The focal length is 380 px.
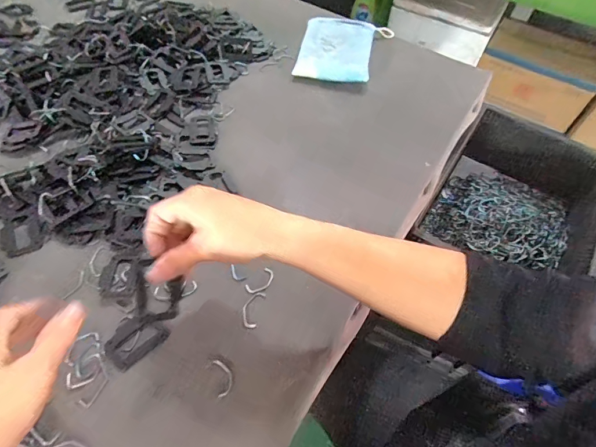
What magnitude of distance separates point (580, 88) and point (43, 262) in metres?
1.828

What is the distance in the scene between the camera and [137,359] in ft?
1.174

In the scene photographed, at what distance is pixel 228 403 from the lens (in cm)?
34.1

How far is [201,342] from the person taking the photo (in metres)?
0.368

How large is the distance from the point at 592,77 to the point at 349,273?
1.766m

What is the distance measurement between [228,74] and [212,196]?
1.219 feet

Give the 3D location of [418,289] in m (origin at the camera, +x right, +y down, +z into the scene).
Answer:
(0.095, 0.052, 0.299)

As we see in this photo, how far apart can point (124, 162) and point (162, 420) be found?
0.309 m

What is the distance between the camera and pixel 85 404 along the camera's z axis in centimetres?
33.3

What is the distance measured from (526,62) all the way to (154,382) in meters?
1.734

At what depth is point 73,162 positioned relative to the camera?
1.492 ft

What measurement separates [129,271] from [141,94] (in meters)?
0.291

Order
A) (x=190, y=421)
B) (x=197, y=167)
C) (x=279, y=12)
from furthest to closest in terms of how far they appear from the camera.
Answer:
(x=279, y=12), (x=197, y=167), (x=190, y=421)

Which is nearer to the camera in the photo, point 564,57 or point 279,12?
point 279,12

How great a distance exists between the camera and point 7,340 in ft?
0.767

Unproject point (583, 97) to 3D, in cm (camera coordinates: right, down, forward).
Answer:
(114.4, -50.7, 150.1)

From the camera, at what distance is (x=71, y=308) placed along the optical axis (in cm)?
25.7

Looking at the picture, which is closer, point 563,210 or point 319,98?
point 319,98

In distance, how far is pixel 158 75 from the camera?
1.883 ft

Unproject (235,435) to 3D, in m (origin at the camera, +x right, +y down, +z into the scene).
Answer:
(-0.054, 0.184, 0.330)

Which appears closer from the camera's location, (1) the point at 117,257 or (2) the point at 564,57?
(1) the point at 117,257

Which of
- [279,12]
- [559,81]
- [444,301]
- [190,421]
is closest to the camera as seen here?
[444,301]

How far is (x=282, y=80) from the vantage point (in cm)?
61.0
